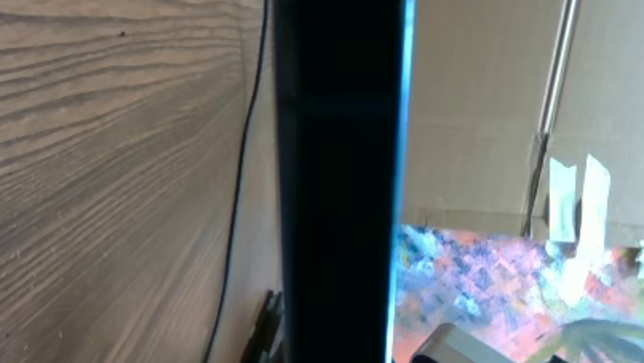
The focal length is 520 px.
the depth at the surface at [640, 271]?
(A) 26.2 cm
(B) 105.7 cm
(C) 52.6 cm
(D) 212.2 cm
B
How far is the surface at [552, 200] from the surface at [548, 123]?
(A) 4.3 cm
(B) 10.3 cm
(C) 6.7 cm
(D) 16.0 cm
D
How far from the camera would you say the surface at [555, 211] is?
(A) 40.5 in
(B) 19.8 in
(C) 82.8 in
A
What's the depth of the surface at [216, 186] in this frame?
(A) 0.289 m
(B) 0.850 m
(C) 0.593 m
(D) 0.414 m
D
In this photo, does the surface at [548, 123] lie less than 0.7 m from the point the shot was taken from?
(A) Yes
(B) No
B
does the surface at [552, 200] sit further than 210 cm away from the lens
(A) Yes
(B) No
B
